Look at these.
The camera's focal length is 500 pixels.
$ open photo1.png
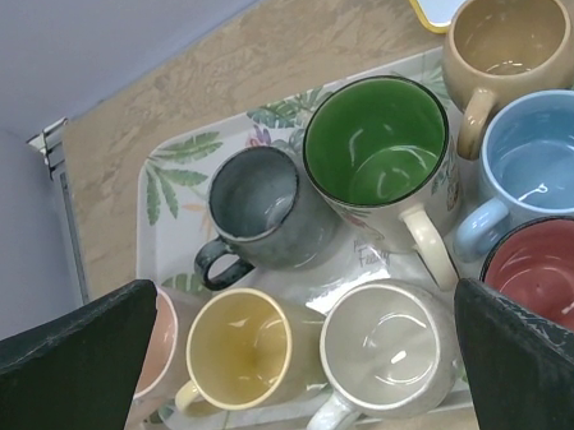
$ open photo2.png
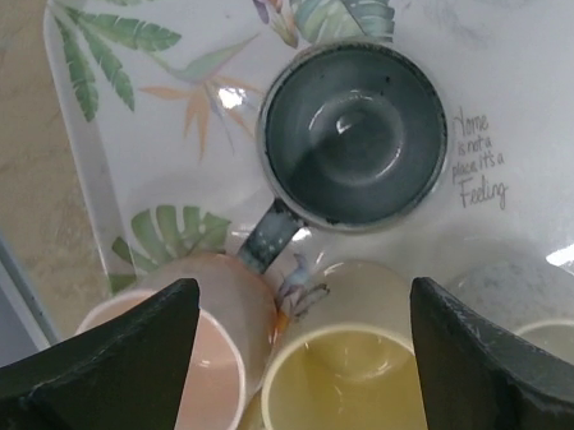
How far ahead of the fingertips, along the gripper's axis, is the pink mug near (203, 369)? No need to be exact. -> 4 centimetres
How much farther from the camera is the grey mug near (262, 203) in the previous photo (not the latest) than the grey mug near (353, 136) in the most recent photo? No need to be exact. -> 16 centimetres
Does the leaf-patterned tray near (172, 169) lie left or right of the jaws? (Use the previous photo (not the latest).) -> left
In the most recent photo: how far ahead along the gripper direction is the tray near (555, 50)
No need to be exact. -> 17 centimetres
